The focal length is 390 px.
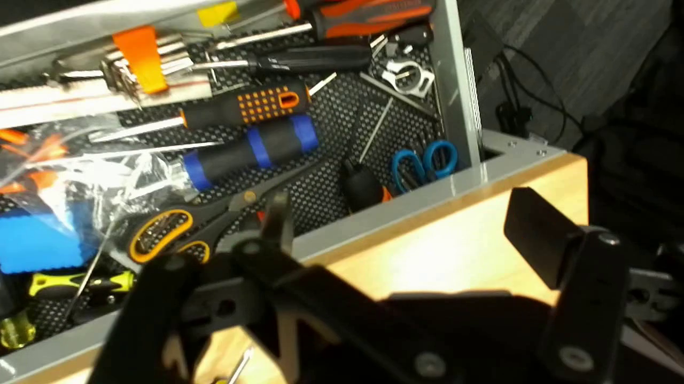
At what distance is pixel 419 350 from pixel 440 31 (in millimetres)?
395

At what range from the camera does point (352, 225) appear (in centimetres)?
36.3

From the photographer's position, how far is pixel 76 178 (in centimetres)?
32.9

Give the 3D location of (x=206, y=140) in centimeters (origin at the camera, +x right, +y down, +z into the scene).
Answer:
(-13.0, -5.1, 37.1)

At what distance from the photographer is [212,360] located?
0.293 metres

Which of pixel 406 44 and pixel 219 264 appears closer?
pixel 219 264

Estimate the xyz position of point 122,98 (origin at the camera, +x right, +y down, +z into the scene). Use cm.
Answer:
(-18.3, -7.8, 32.4)

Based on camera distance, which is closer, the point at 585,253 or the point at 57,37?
the point at 585,253

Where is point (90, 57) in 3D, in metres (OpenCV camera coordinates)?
(-0.198, -0.107, 0.308)

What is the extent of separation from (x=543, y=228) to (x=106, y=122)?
349 mm

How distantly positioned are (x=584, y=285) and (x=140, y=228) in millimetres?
357

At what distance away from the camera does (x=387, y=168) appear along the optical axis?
1.468ft

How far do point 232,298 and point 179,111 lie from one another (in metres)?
0.296

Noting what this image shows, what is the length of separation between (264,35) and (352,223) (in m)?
0.193

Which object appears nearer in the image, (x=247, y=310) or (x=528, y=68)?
(x=247, y=310)

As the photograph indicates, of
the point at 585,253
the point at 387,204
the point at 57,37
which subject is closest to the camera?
the point at 585,253

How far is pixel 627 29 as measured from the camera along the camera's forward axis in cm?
137.6

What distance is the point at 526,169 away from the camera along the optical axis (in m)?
0.376

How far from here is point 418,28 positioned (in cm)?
40.3

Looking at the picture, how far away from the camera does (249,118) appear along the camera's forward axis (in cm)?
35.8

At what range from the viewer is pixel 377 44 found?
1.299 feet

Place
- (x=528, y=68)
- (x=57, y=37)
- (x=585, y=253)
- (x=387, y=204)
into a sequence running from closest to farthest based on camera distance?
(x=585, y=253) → (x=57, y=37) → (x=387, y=204) → (x=528, y=68)

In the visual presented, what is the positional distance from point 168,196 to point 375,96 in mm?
230
